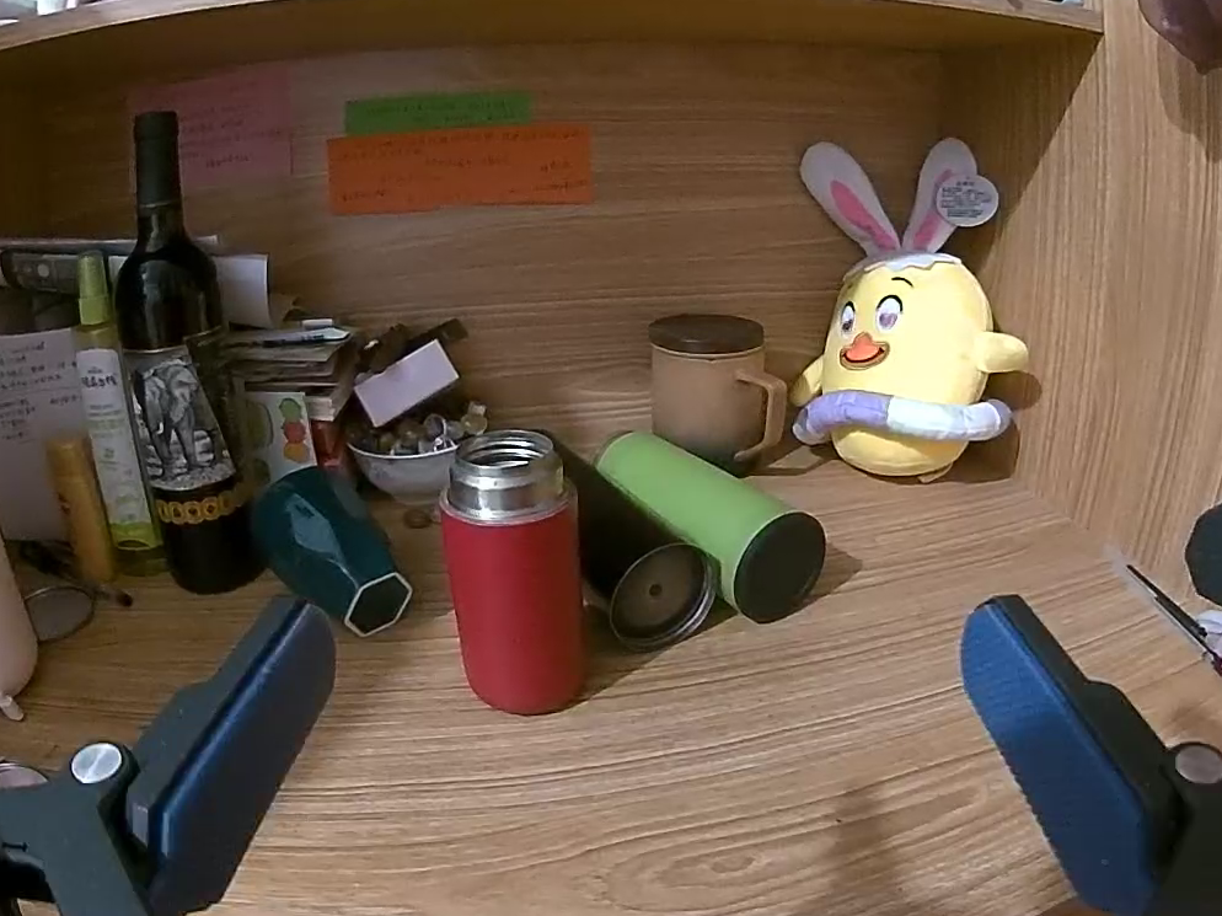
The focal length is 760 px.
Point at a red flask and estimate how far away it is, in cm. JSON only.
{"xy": [509, 501], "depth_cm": 30.2}
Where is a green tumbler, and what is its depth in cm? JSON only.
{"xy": [768, 550], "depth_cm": 38.8}
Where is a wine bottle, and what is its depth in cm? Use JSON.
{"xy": [167, 317], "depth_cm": 36.1}
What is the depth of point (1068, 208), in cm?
47.3
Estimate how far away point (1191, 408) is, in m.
0.375
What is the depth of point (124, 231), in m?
0.496
